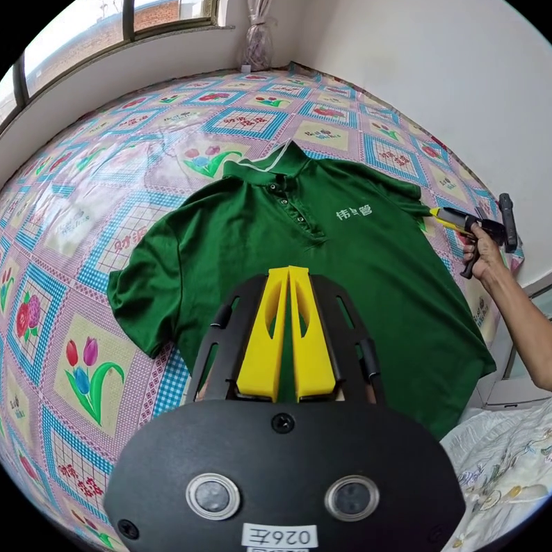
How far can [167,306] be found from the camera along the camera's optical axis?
11.90 inches

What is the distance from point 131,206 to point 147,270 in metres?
0.207

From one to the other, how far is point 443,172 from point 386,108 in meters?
0.704

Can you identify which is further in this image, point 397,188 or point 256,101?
point 256,101

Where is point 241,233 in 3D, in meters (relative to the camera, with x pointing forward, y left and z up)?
(0.370, 0.067, 0.082)

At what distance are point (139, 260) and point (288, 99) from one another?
1.024 metres

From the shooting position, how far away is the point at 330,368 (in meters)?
0.068

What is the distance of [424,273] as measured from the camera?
0.377 meters

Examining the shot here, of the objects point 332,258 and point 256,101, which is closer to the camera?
point 332,258

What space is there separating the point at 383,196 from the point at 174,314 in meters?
0.560

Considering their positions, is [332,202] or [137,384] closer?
[137,384]

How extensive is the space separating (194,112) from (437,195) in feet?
3.412

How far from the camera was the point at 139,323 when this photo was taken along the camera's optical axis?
282 millimetres

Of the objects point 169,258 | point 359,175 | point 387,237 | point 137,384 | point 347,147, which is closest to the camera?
point 137,384

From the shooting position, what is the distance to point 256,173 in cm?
45.2

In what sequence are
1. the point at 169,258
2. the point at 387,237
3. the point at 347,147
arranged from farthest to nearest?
the point at 347,147 > the point at 387,237 > the point at 169,258

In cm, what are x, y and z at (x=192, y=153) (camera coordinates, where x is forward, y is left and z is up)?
(48.6, 25.4, 35.8)

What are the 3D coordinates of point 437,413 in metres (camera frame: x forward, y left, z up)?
(0.260, -0.337, -0.297)

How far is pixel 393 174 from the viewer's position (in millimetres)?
541

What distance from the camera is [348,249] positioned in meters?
0.384

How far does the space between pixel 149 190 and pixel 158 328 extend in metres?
0.365

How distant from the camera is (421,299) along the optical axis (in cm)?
35.1

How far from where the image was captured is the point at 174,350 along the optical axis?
0.913ft
